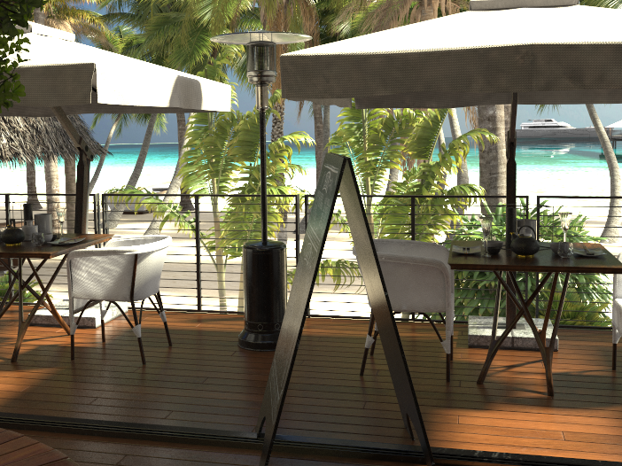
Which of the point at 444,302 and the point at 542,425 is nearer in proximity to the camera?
the point at 542,425

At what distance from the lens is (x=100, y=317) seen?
611 centimetres

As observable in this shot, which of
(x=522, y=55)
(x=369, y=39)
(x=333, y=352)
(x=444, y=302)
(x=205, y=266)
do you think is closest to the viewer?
(x=522, y=55)

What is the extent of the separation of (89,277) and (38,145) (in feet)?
44.2

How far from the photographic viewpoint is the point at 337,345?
18.2 ft

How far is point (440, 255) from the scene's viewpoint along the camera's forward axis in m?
5.14

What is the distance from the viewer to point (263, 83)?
530cm

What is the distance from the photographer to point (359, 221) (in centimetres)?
334

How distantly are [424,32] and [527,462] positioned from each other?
7.02 feet

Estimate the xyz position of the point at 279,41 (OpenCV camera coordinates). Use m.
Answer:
(-0.23, -1.38, 5.59)

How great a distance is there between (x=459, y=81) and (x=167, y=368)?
2633 mm

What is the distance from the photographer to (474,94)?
597 cm

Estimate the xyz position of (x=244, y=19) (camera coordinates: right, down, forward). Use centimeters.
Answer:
(-257, -819, 2977)

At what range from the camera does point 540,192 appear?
47.4 m

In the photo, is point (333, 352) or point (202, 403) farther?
point (333, 352)

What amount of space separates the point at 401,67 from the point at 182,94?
80.4 inches

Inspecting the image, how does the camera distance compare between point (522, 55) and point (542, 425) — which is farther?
point (542, 425)

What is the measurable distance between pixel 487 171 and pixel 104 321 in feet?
24.8

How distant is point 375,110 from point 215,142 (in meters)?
2.54

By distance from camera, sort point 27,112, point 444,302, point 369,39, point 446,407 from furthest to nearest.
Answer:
point 27,112 → point 444,302 → point 446,407 → point 369,39

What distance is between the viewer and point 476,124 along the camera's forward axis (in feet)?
58.5

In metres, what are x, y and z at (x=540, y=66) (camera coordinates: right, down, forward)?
(1.04, -0.75, 3.58)

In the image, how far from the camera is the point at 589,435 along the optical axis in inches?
155
